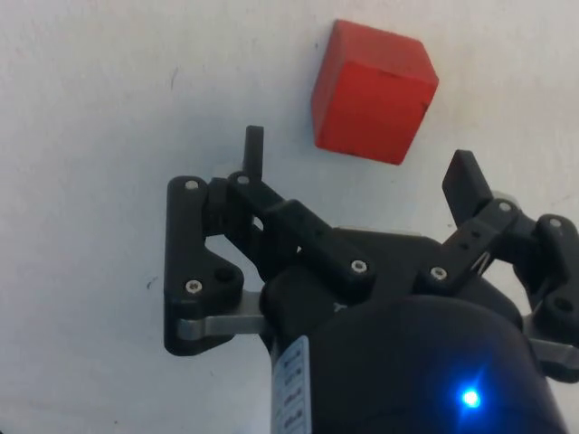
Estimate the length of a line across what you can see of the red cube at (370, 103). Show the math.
True size ~ 6.6 cm
Edge pixels: (356, 155), (391, 33)
Size in pixels = sqrt((391 - 356)**2 + (155 - 33)**2) = 127 px
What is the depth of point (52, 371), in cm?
49.4
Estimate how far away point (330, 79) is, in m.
0.270
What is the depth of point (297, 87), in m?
0.316
